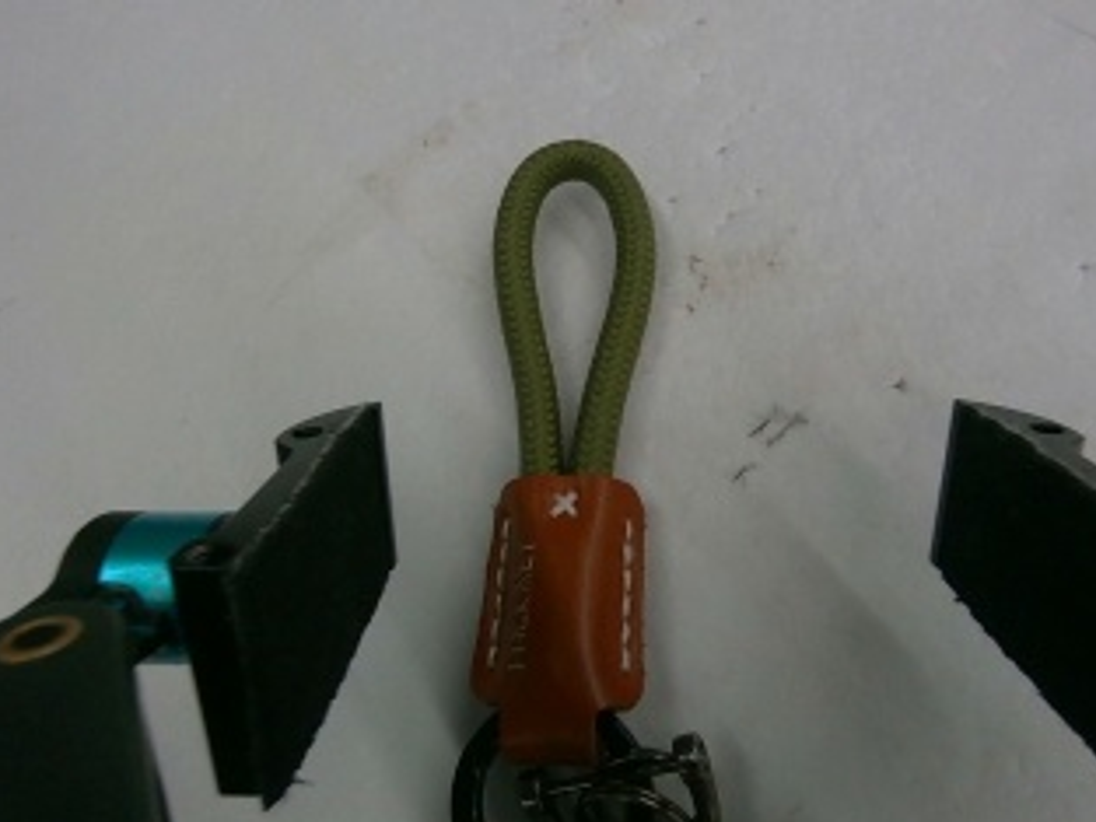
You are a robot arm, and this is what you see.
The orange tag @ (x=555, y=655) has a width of 0.023m.
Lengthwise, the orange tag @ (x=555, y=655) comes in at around 0.039m.
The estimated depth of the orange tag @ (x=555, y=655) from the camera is 0.104m.
